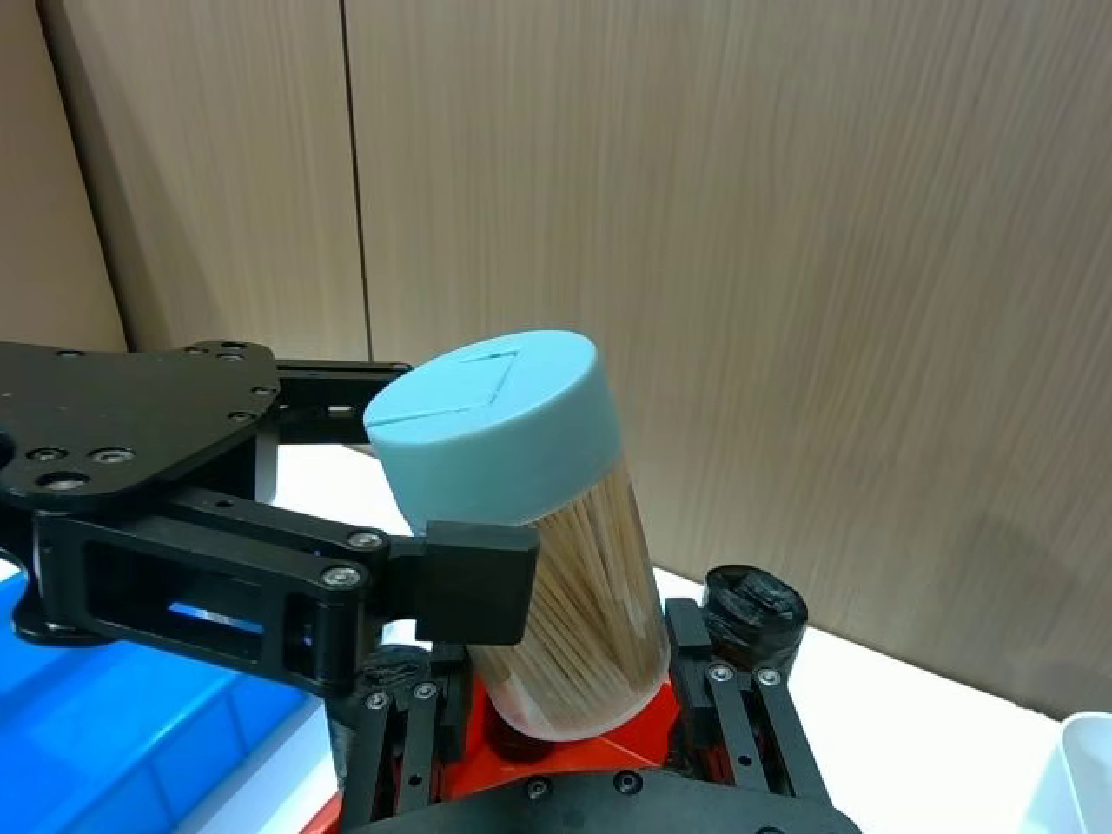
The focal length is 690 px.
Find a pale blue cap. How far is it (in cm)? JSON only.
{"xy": [496, 433], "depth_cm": 11.1}
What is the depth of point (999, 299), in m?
0.377
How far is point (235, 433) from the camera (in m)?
0.121
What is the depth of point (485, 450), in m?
0.111
